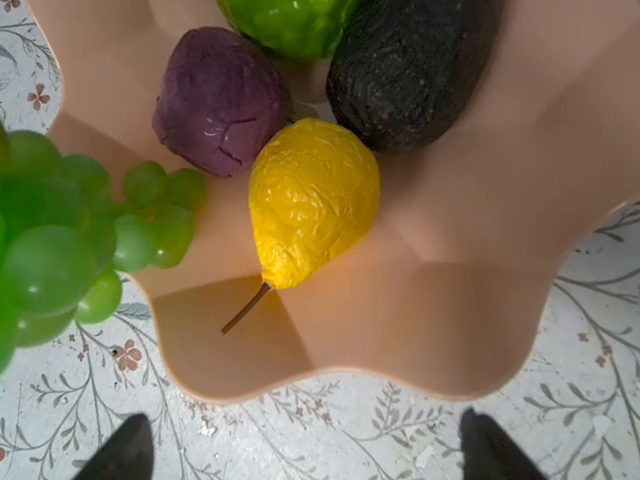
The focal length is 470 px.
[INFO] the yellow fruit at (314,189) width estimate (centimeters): 5
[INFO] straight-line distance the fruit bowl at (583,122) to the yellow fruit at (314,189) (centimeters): 10
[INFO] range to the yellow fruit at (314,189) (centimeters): 17
